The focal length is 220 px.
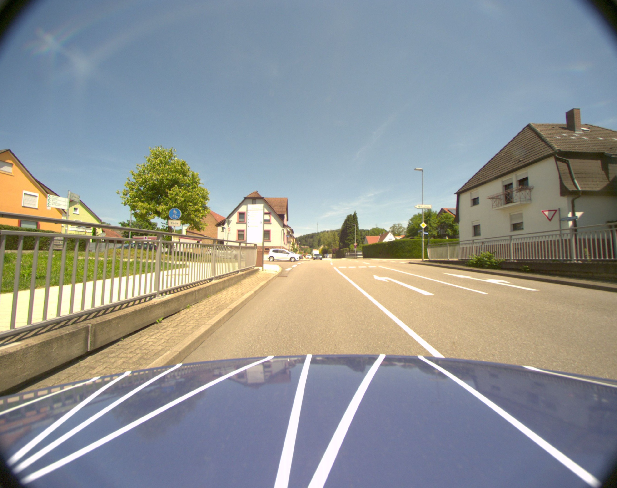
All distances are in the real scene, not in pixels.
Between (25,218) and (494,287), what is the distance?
3751 centimetres

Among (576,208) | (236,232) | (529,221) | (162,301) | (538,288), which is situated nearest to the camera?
(162,301)

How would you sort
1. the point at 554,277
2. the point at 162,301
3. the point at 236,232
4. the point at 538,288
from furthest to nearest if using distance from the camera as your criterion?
the point at 236,232, the point at 554,277, the point at 538,288, the point at 162,301

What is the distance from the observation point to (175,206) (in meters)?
14.4

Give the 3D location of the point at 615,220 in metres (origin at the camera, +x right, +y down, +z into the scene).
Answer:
(18.57, -1.60, 13.15)

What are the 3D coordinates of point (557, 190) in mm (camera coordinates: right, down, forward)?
(15476, -3500, 13541)

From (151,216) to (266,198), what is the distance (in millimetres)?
23306

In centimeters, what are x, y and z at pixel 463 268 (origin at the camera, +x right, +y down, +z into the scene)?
(947, 133, 1333)

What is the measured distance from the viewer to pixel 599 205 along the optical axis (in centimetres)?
1318

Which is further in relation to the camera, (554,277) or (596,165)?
(596,165)

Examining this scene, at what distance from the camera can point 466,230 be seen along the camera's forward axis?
2107 cm

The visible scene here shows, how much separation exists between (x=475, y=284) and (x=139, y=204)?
19.2 m

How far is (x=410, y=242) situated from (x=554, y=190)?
732 inches

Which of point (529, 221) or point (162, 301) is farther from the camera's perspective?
point (529, 221)

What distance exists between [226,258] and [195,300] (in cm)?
263

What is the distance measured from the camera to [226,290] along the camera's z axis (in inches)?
285

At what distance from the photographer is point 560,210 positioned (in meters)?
13.4

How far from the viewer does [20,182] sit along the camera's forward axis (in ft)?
69.1

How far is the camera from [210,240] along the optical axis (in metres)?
43.9

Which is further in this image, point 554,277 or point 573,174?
point 573,174

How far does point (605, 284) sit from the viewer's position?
7194 mm

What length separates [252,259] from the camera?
10.9 meters

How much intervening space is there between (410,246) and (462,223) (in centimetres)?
1068
